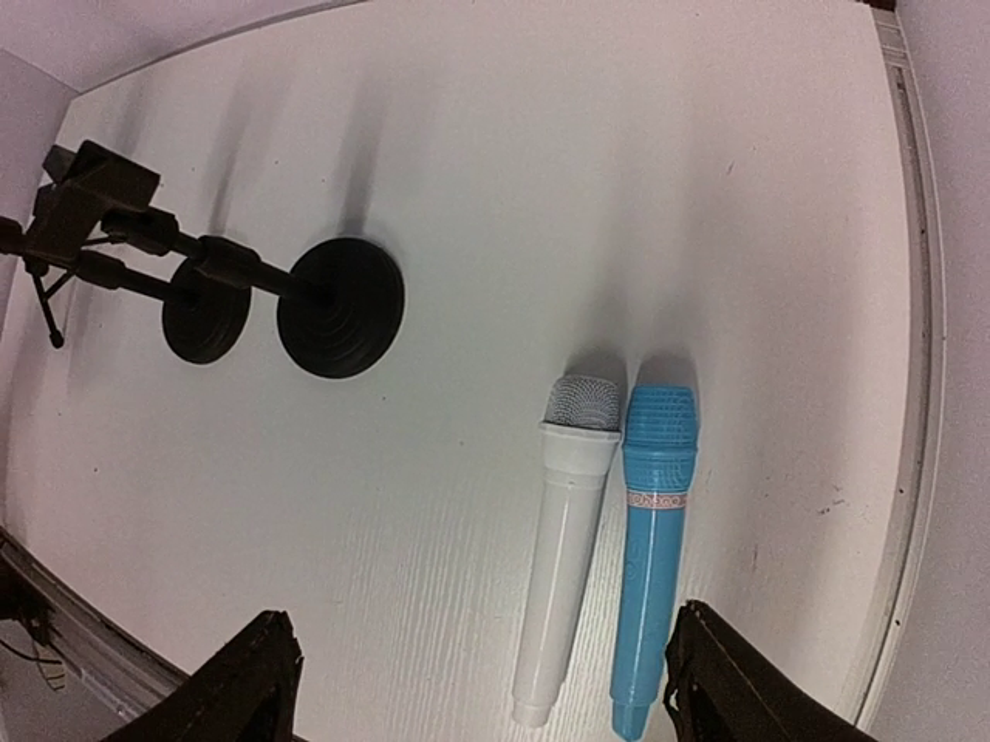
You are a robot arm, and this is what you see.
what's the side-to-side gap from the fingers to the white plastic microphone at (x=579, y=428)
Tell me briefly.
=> Looks like 0.06 meters right.
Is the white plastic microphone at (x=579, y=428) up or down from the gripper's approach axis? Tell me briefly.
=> It's down.
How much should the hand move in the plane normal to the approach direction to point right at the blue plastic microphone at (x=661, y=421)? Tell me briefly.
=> Go 0.10 meters right and 0.06 meters down.
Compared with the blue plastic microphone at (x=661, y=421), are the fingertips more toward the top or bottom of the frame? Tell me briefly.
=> The fingertips are closer to the bottom edge than the blue plastic microphone at (x=661, y=421).
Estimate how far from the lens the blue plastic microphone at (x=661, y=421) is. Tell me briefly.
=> It's roughly 0.29 meters from the lens.
